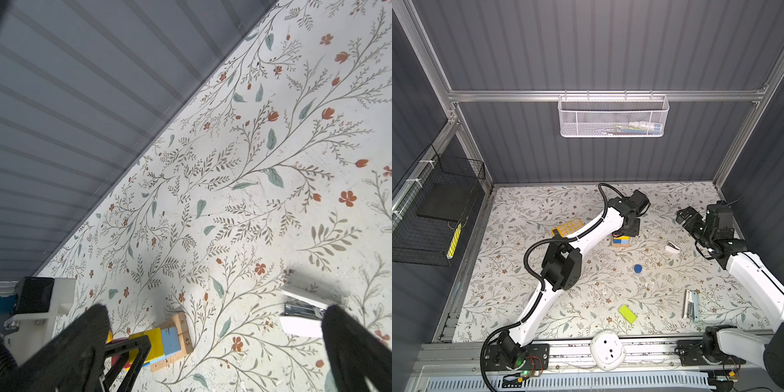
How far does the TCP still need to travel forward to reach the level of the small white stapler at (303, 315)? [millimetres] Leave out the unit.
81
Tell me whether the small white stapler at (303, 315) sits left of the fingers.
no
